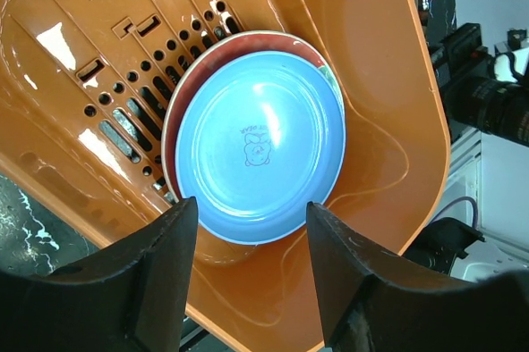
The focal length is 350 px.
> Align with the bin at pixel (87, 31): left or right?
A) right
B) left
B
> The blue plate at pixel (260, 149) — how far ahead of the fingertips along the approach axis?
A) 172 mm
B) 347 mm
A
> What distance is the bin from the camera at?
A) 505 mm
B) 284 mm
B
